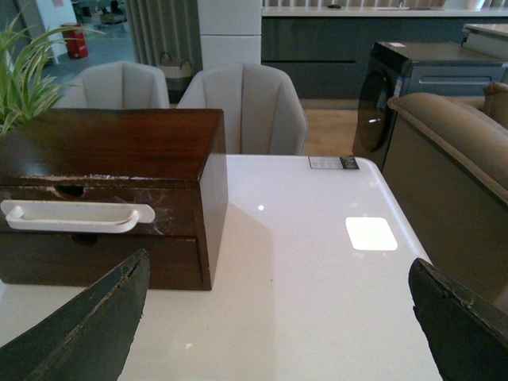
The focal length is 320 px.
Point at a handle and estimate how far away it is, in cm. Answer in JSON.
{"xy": [75, 216], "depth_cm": 41.6}
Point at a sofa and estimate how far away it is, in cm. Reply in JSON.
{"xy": [452, 159], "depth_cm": 122.0}
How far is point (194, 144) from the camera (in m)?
0.469
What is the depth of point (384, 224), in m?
0.675
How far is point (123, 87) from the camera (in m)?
1.207
